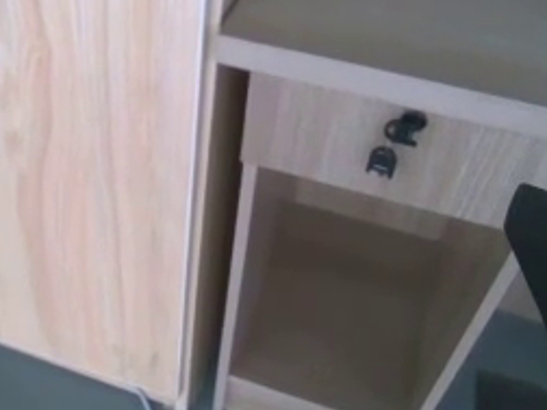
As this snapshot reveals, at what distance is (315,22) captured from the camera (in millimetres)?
595

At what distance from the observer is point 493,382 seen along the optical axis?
3.653ft

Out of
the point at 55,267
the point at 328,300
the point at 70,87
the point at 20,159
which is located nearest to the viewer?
the point at 70,87

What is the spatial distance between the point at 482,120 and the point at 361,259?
0.550 m

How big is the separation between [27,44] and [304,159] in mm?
266

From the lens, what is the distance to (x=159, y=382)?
926 mm

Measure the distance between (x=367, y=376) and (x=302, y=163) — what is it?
0.434 m

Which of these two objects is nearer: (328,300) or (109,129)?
(109,129)

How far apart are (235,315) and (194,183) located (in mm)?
227

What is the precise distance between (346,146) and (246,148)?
0.090 metres

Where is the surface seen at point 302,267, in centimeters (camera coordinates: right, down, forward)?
(3.9, 9.6, 106.9)

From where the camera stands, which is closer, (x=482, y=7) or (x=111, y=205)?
(x=482, y=7)

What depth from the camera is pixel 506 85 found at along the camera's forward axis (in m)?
0.566

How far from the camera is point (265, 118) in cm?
62.3

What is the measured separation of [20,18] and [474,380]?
84.7 centimetres

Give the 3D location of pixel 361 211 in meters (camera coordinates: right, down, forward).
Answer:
(0.130, 0.013, 1.134)

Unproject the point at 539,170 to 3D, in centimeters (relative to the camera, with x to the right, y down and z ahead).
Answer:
(20.6, -2.6, 60.2)

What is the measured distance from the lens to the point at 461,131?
1.941 feet

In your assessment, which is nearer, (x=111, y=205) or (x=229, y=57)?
(x=229, y=57)

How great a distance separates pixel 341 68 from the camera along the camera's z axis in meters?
0.564

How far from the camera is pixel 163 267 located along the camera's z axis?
0.769 m

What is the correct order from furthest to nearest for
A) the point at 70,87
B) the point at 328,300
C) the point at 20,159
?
the point at 328,300, the point at 20,159, the point at 70,87

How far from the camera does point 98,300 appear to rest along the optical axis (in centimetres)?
83.3
